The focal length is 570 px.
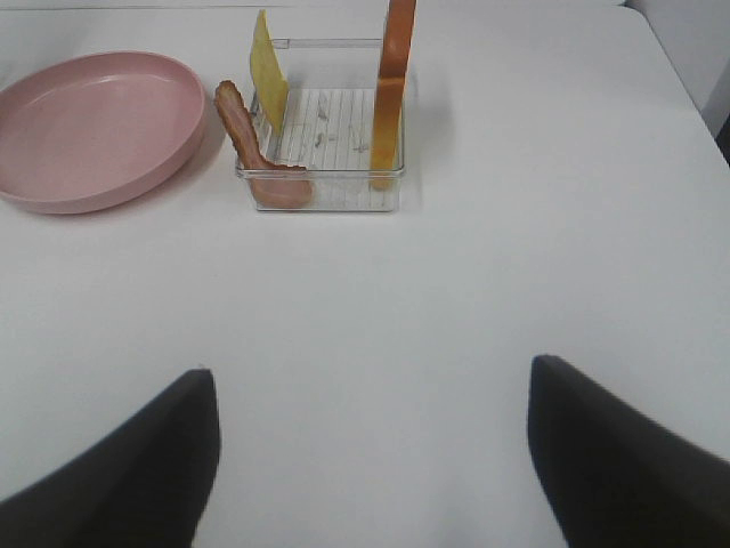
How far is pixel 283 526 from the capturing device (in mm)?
319

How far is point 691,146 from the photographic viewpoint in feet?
1.683

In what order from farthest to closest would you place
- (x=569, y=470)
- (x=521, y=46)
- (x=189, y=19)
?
1. (x=189, y=19)
2. (x=521, y=46)
3. (x=569, y=470)

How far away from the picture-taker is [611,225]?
455 mm

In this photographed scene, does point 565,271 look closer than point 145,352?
No

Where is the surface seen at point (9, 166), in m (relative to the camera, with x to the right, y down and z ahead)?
(-0.309, -0.076, 0.500)

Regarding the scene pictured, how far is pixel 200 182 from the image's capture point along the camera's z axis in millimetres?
496

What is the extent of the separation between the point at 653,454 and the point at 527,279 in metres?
0.352

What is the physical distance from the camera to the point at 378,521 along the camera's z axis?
32.0cm

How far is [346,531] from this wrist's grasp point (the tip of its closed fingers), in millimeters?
231

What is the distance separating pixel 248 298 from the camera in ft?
1.367

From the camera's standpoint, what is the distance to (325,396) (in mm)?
367

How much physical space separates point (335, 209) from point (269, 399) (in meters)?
0.168

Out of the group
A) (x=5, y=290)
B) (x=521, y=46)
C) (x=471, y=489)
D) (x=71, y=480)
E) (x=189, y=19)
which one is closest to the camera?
(x=71, y=480)

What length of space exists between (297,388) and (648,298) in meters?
0.255

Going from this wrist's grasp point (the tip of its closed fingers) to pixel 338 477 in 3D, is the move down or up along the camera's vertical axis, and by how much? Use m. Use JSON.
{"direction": "down", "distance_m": 0.100}

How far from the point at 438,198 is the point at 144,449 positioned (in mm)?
411

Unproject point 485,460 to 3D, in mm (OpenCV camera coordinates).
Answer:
(71, 122, 339)

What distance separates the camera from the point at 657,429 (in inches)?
3.49

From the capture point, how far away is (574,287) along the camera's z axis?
1.371 ft

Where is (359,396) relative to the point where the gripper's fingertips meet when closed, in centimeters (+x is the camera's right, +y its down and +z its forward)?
(-0.4, 6.0, 24.6)

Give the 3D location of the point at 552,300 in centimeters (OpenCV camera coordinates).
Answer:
(13.4, 3.4, 41.0)

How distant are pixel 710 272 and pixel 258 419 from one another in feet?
1.112

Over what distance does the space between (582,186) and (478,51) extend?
0.215m

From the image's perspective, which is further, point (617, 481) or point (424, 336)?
point (424, 336)

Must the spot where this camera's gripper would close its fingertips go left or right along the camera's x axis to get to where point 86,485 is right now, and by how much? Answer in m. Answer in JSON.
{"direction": "left", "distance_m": 0.037}
